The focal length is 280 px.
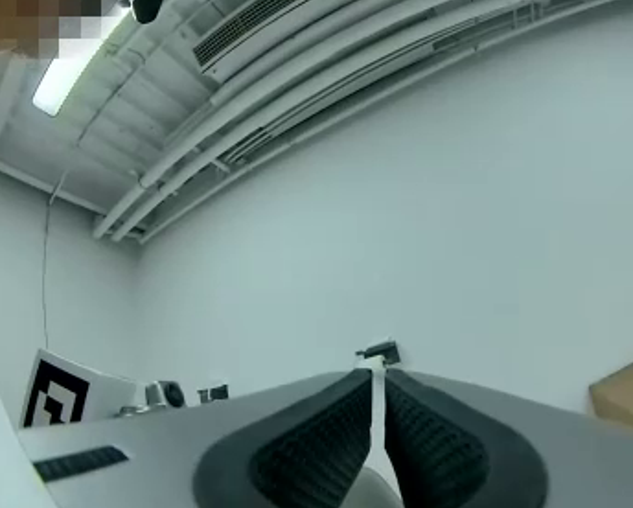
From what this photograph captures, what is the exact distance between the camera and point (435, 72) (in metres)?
1.423

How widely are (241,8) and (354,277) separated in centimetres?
153.1

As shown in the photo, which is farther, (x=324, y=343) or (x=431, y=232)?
(x=324, y=343)

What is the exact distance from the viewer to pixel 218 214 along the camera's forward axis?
2.150 metres

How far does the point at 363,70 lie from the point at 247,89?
70.1 cm

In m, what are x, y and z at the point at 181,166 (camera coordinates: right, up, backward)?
(-1.016, 0.624, -1.960)

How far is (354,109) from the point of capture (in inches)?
62.13

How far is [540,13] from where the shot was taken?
0.984m

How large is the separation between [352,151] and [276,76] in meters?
0.615

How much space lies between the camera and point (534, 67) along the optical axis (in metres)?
1.073

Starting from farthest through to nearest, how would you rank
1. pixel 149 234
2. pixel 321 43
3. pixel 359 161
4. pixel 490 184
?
pixel 149 234
pixel 359 161
pixel 321 43
pixel 490 184

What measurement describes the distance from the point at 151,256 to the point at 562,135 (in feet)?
10.751

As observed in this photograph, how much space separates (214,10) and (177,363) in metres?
2.341

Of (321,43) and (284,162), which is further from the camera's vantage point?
(284,162)

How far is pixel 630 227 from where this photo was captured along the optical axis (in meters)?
0.716

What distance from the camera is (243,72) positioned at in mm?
1424

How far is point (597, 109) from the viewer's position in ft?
2.785

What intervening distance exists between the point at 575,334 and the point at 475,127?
1.115m

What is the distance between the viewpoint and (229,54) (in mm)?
1296

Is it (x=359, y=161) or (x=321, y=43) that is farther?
(x=359, y=161)

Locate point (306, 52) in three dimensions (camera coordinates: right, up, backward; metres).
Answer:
(-0.094, 1.062, -1.276)

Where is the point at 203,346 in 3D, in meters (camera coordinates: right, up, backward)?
(-0.793, -0.640, -1.887)

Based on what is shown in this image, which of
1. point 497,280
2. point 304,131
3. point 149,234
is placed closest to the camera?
point 497,280
